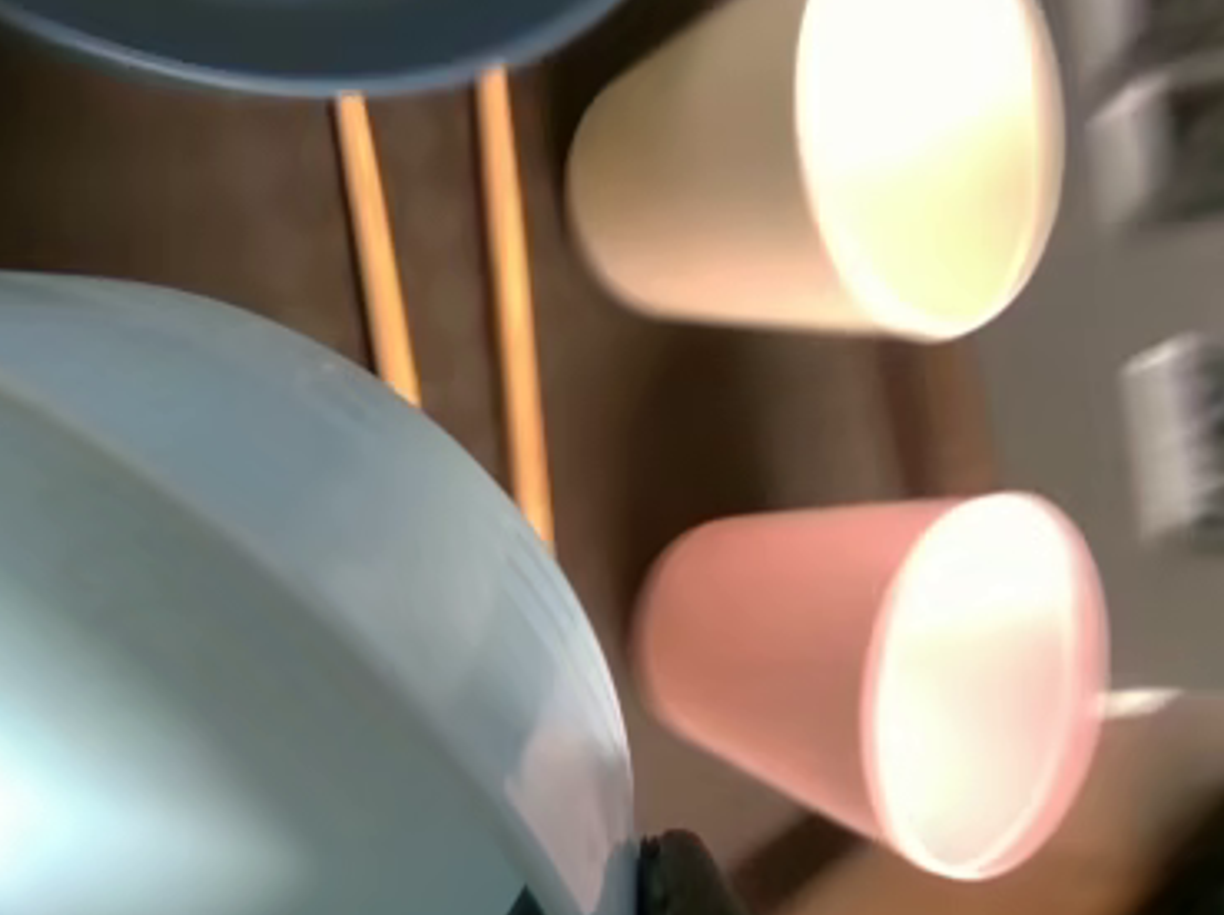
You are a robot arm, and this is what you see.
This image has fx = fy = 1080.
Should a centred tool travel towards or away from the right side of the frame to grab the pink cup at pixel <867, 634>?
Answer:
towards
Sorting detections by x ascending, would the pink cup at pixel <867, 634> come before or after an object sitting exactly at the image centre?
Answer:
after
